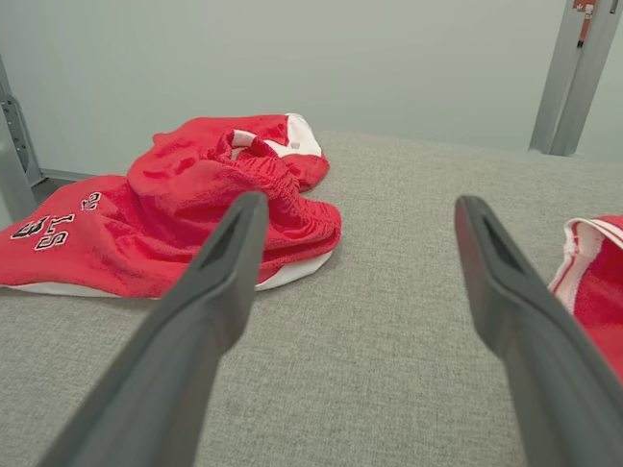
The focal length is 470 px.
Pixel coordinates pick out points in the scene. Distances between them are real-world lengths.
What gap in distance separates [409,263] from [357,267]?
0.111 ft

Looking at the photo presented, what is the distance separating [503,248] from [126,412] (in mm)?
67

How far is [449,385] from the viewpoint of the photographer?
0.771 feet

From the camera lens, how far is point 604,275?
0.233 metres

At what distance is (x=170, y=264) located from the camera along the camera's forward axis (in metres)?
0.274

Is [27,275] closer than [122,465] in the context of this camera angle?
No

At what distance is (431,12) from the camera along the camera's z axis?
655 millimetres

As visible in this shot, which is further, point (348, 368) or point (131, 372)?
point (348, 368)

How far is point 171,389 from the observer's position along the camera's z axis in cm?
7.0

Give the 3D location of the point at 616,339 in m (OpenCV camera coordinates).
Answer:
(0.149, 0.052, 0.223)

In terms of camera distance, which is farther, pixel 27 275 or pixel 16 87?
pixel 16 87

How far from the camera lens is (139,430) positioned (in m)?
0.064

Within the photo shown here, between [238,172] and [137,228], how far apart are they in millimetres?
103

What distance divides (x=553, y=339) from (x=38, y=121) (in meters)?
1.043

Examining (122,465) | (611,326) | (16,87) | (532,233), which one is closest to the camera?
(122,465)

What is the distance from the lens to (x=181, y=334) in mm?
75

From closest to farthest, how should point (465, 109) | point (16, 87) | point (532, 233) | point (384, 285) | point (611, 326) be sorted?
1. point (611, 326)
2. point (384, 285)
3. point (532, 233)
4. point (465, 109)
5. point (16, 87)

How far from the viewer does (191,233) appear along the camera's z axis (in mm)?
290

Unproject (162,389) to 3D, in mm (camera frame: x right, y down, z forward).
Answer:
(-20, 22, 69)

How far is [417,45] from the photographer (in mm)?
686

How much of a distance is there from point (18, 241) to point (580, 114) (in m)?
0.745

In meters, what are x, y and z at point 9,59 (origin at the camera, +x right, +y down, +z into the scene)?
(-0.551, -0.318, 0.853)

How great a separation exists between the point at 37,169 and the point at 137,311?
851mm
